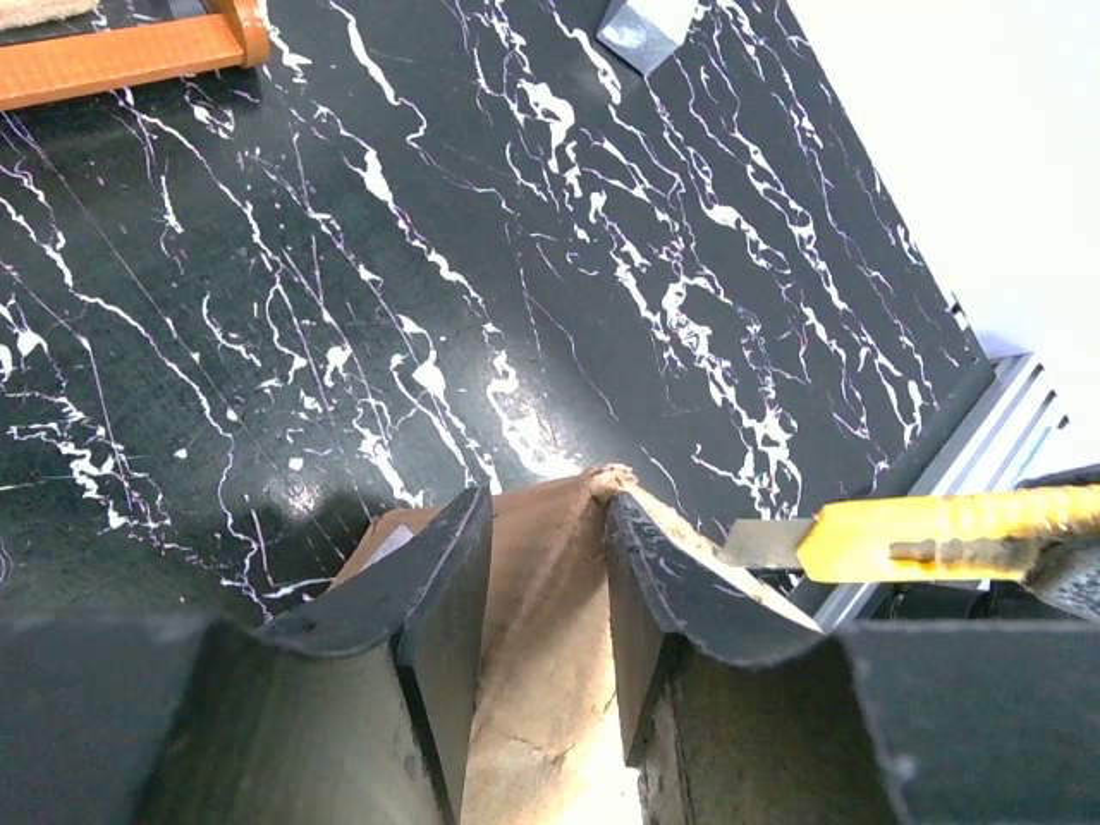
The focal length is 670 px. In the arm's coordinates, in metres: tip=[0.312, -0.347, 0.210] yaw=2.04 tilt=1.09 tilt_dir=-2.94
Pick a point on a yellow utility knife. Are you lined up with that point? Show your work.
Yellow utility knife: pixel (987, 533)
Where the gripper would land if lowered straight down: (532, 506)
Error right in the image ≈ 0.068 m
Error up in the image ≈ -0.005 m
Image right, in the arm's axes = (cos(yaw), sin(yaw)) = (cos(2.04), sin(2.04)) = (-0.452, 0.892)
Image up, in the arm's axes = (-sin(yaw), cos(yaw)) = (-0.892, -0.452)
Move = error right × image right + error up × image up = 0.068 × (-0.452, 0.892) + (-0.005) × (-0.892, -0.452) = (-0.026, 0.063) m
Target = tip + move = (0.312, -0.347) + (-0.026, 0.063) = (0.286, -0.284) m
Length of the move = √((-0.026)² + 0.063²) = 0.068 m
Lined up (within 0.02 m)? 0.068 ≥ 0.02, so no
